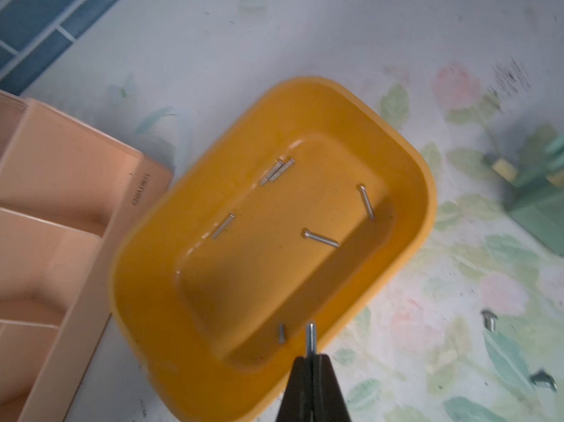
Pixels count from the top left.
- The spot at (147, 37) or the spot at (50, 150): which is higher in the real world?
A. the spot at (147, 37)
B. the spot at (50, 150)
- B.
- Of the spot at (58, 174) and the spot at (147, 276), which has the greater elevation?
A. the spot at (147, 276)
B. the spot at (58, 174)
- B.
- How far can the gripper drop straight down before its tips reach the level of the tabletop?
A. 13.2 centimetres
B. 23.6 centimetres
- A.
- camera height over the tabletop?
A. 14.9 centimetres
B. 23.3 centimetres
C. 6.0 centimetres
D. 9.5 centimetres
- B.
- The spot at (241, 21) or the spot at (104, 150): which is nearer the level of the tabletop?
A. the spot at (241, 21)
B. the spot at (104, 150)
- A.
